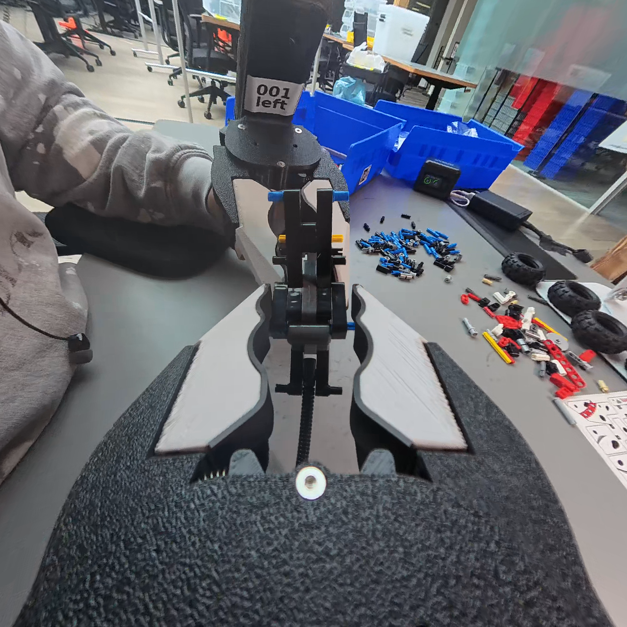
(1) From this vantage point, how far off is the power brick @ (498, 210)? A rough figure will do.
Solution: 51 centimeters
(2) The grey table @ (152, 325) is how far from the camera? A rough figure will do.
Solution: 23 centimeters
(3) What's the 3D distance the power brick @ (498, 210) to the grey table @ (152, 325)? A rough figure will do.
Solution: 62 centimeters
